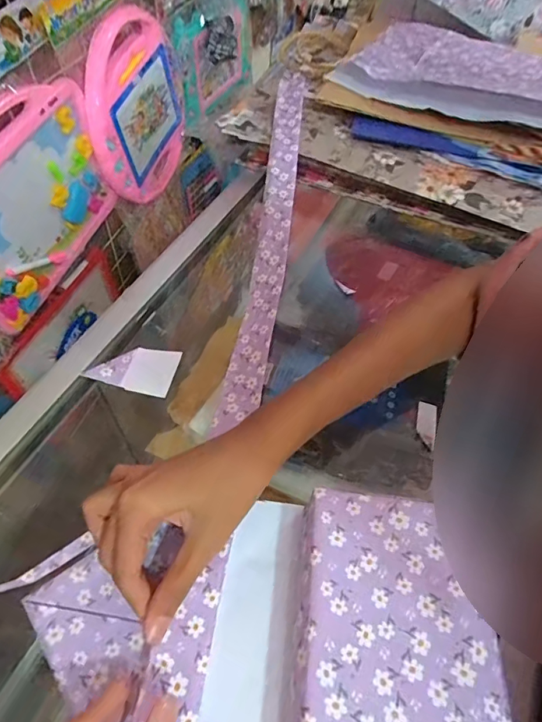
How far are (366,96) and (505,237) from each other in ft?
0.773

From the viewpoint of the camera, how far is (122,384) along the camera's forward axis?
1.200 feet

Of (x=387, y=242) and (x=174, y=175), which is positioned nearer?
(x=387, y=242)

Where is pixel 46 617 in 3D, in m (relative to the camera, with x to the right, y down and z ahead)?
(-0.131, 0.149, 0.270)

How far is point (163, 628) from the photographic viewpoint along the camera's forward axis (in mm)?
252

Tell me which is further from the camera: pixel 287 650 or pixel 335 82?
pixel 335 82

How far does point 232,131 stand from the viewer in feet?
1.690

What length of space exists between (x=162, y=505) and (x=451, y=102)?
0.525 m

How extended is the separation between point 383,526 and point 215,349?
37.4 centimetres

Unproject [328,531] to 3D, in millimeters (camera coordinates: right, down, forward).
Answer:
(33, 98, 267)

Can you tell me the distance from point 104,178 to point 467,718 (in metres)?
0.743

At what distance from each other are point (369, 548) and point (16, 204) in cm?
57.3

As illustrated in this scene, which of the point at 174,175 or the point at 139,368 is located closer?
the point at 139,368

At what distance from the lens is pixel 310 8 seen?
1.884 meters

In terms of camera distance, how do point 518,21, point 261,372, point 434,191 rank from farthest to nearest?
point 518,21 → point 434,191 → point 261,372

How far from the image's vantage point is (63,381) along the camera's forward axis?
0.541m

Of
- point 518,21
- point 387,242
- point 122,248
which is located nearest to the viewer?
point 387,242

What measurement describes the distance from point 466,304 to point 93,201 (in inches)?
23.06

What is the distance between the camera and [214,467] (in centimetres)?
27.1

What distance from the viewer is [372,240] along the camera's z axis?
558mm

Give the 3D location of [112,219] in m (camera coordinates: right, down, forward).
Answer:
(-0.281, -0.251, 0.805)

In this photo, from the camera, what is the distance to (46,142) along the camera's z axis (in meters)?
0.589

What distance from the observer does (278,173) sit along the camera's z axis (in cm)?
47.5
